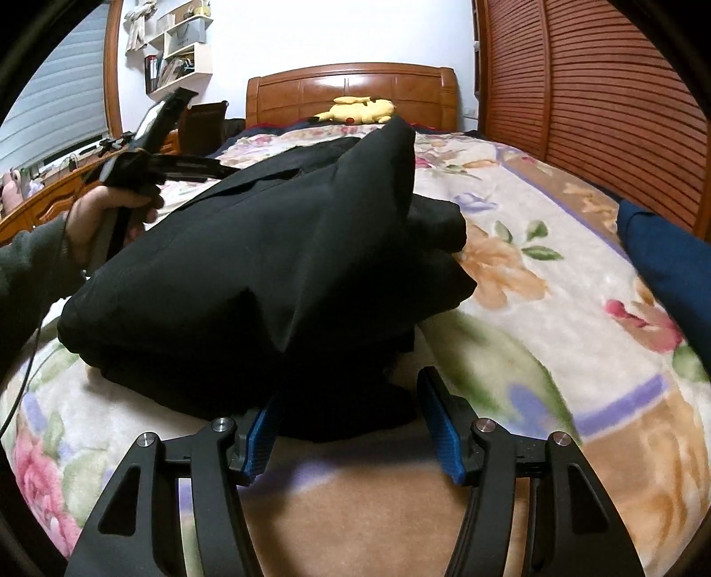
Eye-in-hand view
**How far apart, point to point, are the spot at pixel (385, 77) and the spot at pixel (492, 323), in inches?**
71.7 in

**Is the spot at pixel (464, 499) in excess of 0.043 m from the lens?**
yep

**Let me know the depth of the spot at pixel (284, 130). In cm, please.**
137.1 cm

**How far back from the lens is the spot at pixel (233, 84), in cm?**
141.3 cm

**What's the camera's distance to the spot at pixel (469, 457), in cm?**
6.5 cm

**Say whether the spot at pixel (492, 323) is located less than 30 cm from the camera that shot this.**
yep

